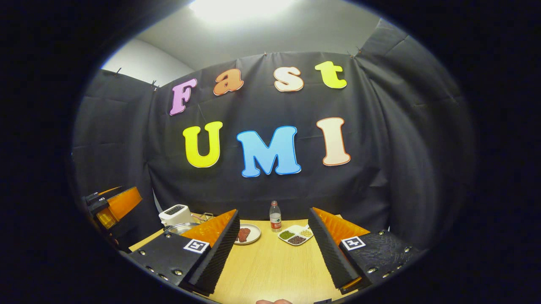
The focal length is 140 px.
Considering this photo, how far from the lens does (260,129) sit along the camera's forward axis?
0.765m

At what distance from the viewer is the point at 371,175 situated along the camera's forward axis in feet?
2.097

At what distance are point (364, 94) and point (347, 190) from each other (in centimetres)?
69.9

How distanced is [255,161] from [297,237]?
1.755ft

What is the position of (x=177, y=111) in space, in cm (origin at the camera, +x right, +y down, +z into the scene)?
(-72.6, -38.5, 81.2)

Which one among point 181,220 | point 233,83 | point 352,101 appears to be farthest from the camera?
point 233,83

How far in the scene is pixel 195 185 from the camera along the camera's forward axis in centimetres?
80.9

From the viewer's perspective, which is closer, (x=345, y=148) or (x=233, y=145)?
(x=345, y=148)

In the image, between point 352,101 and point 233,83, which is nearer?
point 352,101

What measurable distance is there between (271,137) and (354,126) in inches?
19.74

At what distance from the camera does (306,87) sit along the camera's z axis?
71.9 cm

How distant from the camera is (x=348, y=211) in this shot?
698 mm

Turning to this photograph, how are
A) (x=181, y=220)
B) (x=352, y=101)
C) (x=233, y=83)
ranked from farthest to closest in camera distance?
(x=233, y=83)
(x=352, y=101)
(x=181, y=220)

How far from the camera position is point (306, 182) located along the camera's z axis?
747 millimetres

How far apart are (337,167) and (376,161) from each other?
266 mm

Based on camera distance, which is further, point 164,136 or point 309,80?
point 164,136

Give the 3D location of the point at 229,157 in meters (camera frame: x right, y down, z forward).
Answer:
(-0.253, 0.017, 0.795)

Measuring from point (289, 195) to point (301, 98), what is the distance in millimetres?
656

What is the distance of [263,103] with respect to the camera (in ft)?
2.475

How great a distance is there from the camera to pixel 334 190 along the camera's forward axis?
70.7cm

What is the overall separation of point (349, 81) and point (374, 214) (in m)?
0.985

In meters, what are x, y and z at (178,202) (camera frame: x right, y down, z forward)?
(-0.713, 0.409, 0.802)

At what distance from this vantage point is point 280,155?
0.759 meters
